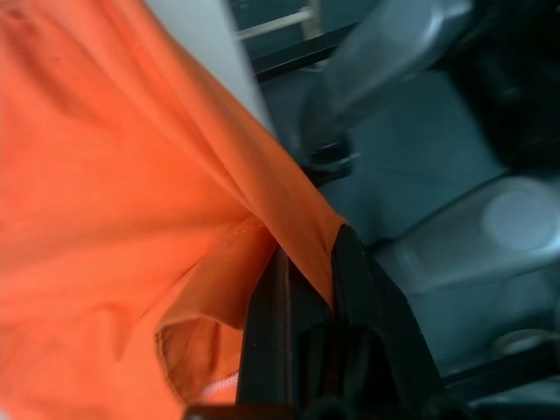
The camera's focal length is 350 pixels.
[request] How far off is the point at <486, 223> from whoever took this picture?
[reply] Roughly 0.332 metres.
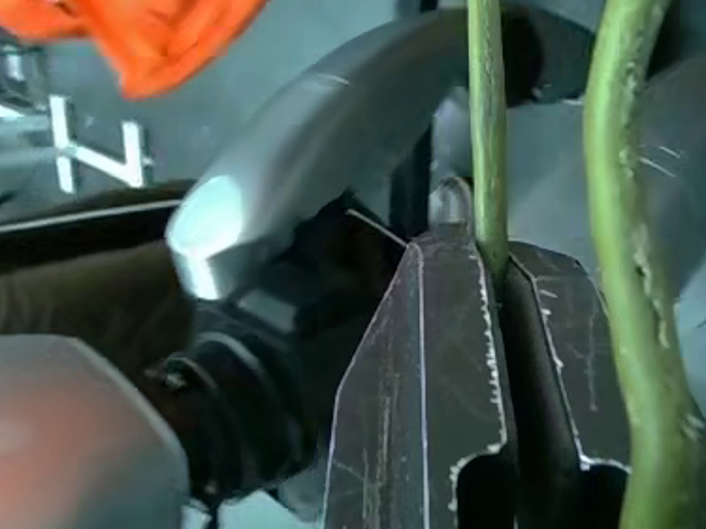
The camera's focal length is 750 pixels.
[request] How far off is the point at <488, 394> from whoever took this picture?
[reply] Roughly 0.061 metres.
